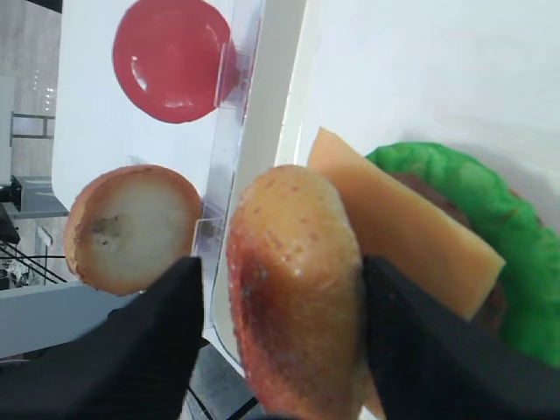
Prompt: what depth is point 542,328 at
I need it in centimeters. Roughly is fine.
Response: Its depth is about 14 centimeters.

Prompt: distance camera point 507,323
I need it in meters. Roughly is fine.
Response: Approximately 0.15 meters.

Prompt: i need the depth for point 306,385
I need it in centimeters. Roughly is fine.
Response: 11 centimeters, roughly.

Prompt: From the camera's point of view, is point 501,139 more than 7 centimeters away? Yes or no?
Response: Yes.

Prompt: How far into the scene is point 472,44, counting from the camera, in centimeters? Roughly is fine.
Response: Approximately 18 centimeters.

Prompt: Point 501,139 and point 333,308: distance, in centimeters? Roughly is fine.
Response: About 11 centimeters.

